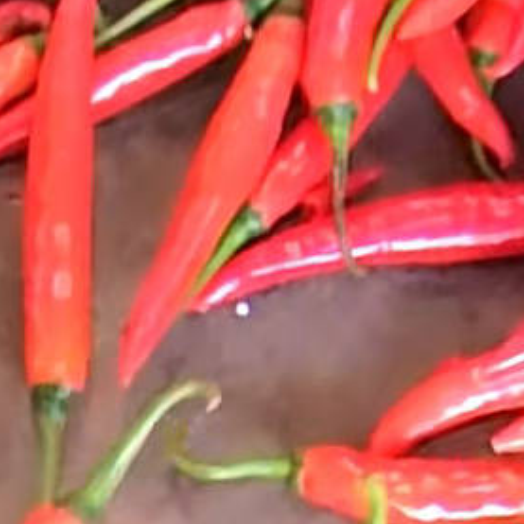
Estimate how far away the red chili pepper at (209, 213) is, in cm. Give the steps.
Edges: (298, 15), (126, 384)
True size: about 12.3 cm
Size in the image = sqrt((298 - 126)^2 + (384 - 15)^2) = 407 px
Focal length: about 1340 px
Distance = focal length * true size / size in the image = 1340 * 12.3 / 407 = 40.5 cm
